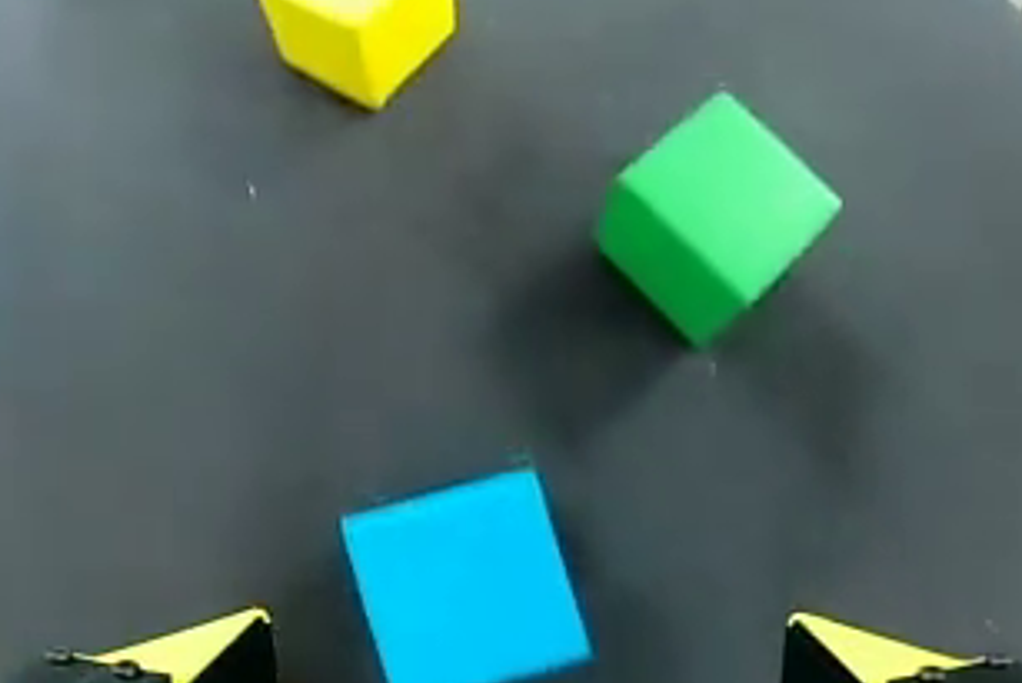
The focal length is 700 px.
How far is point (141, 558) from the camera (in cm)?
12.4
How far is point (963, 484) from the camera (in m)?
0.14
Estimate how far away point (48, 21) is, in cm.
15.0
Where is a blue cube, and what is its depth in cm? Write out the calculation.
Pixel: (461, 568)
Edges: (369, 616), (561, 562)
Size in pixels = sqrt((561 - 369)^2 + (616 - 562)^2) = 199 px
Physical size ≈ 2.9 cm
Depth = focal length * physical size / size in pixels = 700 * 2.9 / 199 = 10.2 cm
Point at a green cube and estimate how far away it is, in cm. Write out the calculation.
Pixel: (710, 218)
Edges: (647, 153), (776, 282)
Size in pixels = sqrt((776 - 647)^2 + (282 - 153)^2) = 182 px
Physical size ≈ 3.1 cm
Depth = focal length * physical size / size in pixels = 700 * 3.1 / 182 = 11.9 cm
